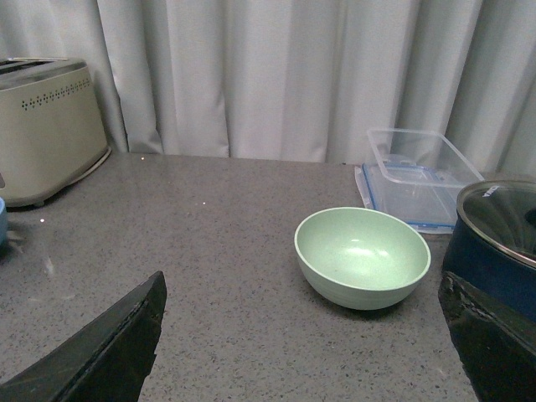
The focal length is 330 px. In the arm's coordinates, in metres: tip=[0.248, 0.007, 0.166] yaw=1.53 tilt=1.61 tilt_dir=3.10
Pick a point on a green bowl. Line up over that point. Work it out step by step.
Green bowl: pixel (362, 257)
Spot straight below the gripper: below the picture
Error right in the picture: about 0.100 m
Error up in the picture: about 0.244 m
Picture right, in the arm's axes = (cos(yaw), sin(yaw)) = (cos(1.53), sin(1.53)) = (0.041, 0.999)
Picture up, in the arm's axes = (-sin(yaw), cos(yaw)) = (-0.999, 0.041)
Move = error right * picture right + error up * picture up = 0.100 * (0.041, 0.999) + 0.244 * (-0.999, 0.041) = (-0.240, 0.110) m
Target = tip + move = (0.248, 0.007) + (-0.240, 0.110) = (0.008, 0.117) m
Distance to move = sqrt((-0.240)^2 + 0.110^2) = 0.264 m
Lined up before moving (within 0.02 m)? 0.264 >= 0.02, so no
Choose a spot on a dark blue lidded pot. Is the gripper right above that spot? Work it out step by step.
Dark blue lidded pot: pixel (498, 243)
Spot straight below the gripper: below the picture
Error right in the picture: about 0.191 m
Error up in the picture: about 0.162 m
Picture right, in the arm's axes = (cos(yaw), sin(yaw)) = (cos(1.53), sin(1.53)) = (0.041, 0.999)
Picture up, in the arm's axes = (-sin(yaw), cos(yaw)) = (-0.999, 0.041)
Move = error right * picture right + error up * picture up = 0.191 * (0.041, 0.999) + 0.162 * (-0.999, 0.041) = (-0.154, 0.197) m
Target = tip + move = (0.248, 0.007) + (-0.154, 0.197) = (0.094, 0.204) m
Distance to move = sqrt((-0.154)^2 + 0.197^2) = 0.250 m
Lined up (within 0.02 m)? 0.250 >= 0.02, so no
